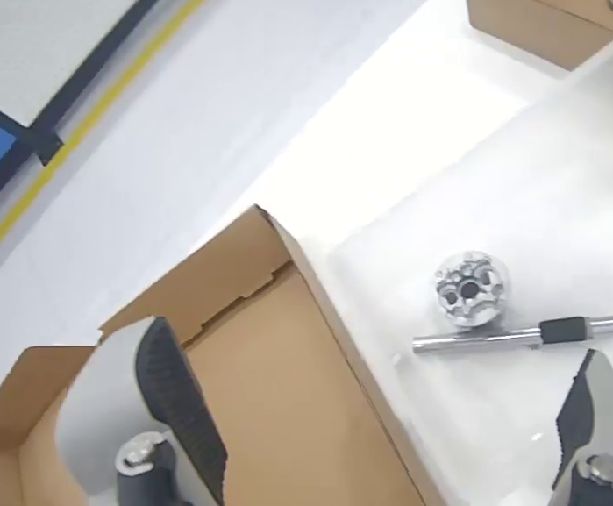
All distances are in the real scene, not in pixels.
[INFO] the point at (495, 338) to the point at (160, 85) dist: 1691 mm
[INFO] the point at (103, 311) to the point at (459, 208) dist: 1395 mm
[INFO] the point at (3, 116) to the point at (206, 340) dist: 1735 mm
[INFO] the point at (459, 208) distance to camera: 351 mm
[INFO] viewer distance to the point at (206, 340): 443 mm
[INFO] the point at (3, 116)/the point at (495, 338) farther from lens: the point at (3, 116)
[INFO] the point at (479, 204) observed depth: 361 mm
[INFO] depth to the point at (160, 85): 1711 mm
